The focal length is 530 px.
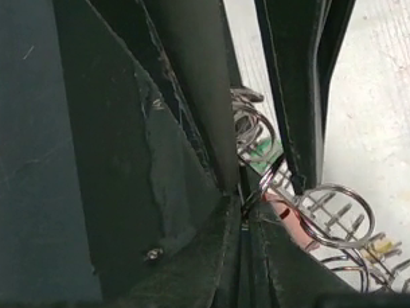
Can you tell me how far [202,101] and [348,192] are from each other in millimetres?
275

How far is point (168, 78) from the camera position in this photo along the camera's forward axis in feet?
0.385

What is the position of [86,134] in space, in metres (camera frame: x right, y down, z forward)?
(-0.101, -0.016, 0.468)

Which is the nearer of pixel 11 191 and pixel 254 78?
pixel 254 78

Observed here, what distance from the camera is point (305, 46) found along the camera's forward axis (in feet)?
0.346

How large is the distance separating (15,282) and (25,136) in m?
0.128

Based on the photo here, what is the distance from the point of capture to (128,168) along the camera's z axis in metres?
0.448

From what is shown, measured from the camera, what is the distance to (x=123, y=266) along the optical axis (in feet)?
1.427

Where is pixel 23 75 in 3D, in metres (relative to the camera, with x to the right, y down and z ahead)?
(-0.167, -0.072, 0.504)

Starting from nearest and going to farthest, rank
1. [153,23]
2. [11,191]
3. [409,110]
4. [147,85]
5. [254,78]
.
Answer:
[153,23] → [409,110] → [254,78] → [147,85] → [11,191]

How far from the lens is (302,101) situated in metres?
0.115

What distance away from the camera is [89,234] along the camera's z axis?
1.480ft

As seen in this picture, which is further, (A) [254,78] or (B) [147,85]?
(B) [147,85]

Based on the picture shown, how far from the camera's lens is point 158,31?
0.110m

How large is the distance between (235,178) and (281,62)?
4.2cm

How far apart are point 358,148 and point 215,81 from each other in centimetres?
27.6

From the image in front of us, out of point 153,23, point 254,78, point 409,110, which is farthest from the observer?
point 254,78

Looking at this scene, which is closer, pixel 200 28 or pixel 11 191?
pixel 200 28

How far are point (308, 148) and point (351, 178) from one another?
27.2cm

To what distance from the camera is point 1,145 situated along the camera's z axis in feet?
1.639

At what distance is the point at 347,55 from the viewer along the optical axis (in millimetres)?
399

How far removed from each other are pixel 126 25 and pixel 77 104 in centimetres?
37.8

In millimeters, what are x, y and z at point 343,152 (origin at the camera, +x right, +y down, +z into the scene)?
(103, -1, 388)
